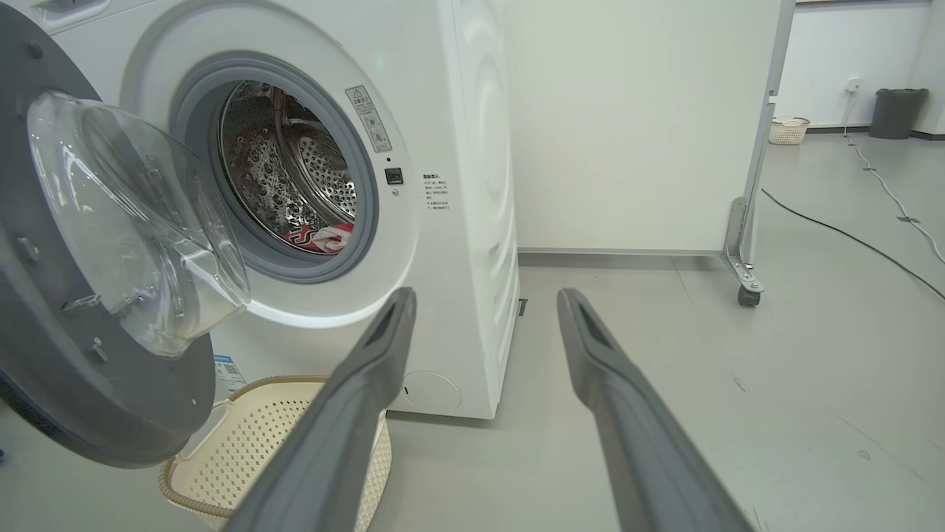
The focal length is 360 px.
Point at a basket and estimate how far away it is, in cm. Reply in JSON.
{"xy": [208, 475], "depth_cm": 52.7}
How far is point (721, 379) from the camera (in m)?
0.689
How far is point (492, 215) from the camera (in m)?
0.592
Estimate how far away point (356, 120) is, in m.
0.435
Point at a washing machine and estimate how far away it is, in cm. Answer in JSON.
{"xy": [326, 104], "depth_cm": 42.7}
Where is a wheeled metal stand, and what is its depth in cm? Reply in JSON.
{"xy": [749, 290], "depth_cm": 84.7}
